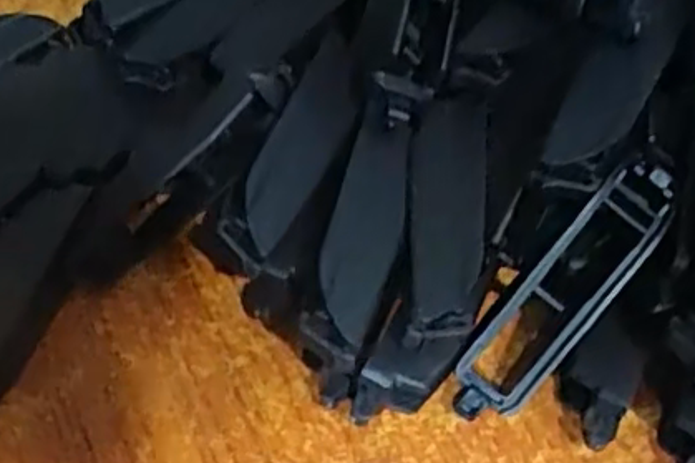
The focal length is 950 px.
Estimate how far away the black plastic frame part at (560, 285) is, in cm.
22.5
